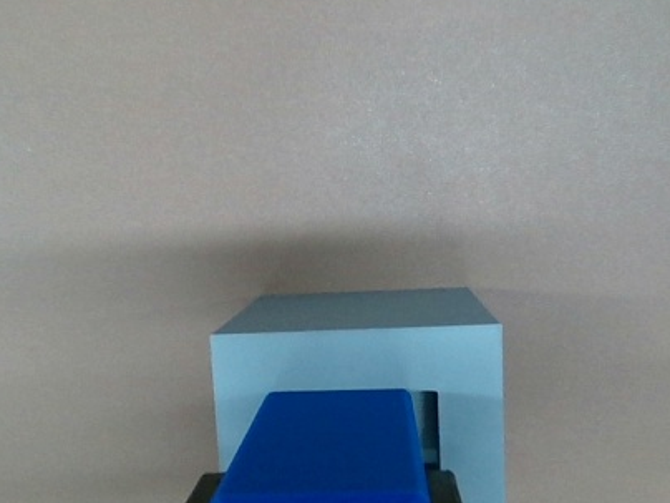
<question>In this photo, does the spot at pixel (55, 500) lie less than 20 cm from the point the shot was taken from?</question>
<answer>nope</answer>
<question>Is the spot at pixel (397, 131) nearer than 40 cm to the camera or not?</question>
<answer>yep</answer>
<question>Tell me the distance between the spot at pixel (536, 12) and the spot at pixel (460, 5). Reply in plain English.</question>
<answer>Around 3.1 cm, point to point.</answer>
